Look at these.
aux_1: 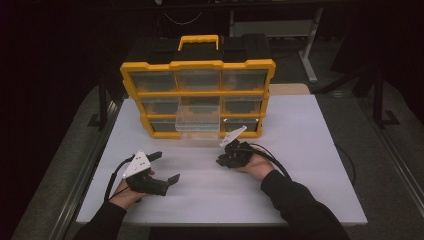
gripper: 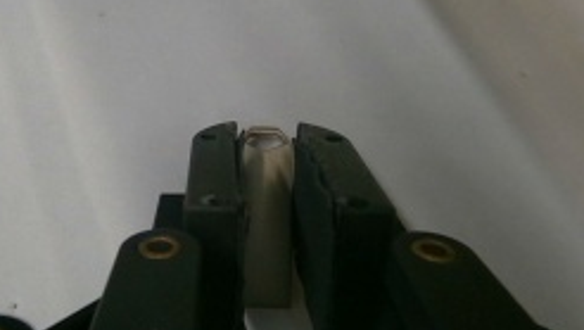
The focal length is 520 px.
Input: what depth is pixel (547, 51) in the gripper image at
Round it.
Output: ~5 in
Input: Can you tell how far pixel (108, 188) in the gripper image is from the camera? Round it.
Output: ~5 in
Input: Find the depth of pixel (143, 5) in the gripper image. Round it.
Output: ~5 in
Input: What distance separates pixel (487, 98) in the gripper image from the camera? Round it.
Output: ~5 in
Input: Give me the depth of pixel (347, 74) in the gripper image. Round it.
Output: ~5 in
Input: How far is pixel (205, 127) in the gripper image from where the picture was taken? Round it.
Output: ~5 in
